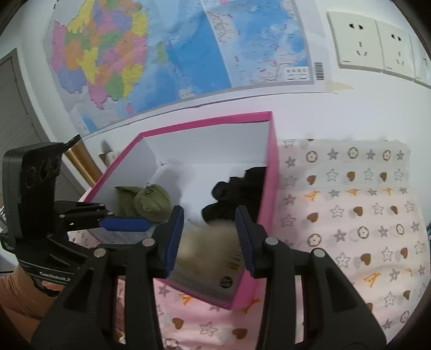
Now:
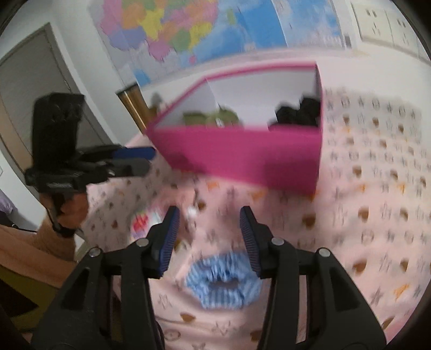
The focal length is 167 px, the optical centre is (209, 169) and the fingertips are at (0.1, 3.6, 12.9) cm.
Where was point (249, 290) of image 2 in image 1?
out of view
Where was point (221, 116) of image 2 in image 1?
[148, 199]
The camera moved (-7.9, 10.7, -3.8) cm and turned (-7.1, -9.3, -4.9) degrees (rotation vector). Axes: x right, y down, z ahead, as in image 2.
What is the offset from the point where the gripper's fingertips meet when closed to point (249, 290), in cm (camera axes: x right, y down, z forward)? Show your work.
Match in image 1: out of view, so can't triangulate
Depth ≈ 12.5 cm
Right of the camera ≈ 3.8 cm
Down from the camera ≈ 11.6 cm
Offset = (right, down, depth) - fingertips = (3.8, 11.6, 12.5) - (0.1, 3.6, 12.9) = (3.7, 8.0, -0.4) cm
Between the fingers? no
